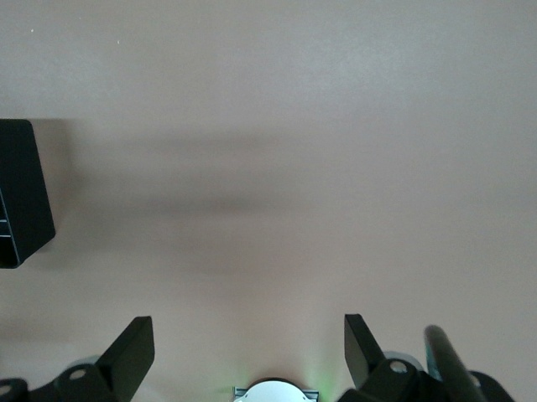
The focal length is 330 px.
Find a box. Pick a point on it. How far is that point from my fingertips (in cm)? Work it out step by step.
Where the fingertips would meet: at (249, 320), depth ≈ 16.4 cm
Box: at (21, 193), depth ≈ 52.2 cm
Ahead = object depth - fingertip depth = 52.2 - 16.4 = 35.8 cm
Right of the fingertips ≈ -39.4 cm
Down from the fingertips ≈ -7.5 cm
Distance = √(ahead² + right² + down²) = √(35.8² + (-39.4)² + (-7.5)²) = 53.8 cm
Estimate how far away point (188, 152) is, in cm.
55.5
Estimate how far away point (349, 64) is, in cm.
49.7
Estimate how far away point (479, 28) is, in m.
0.471
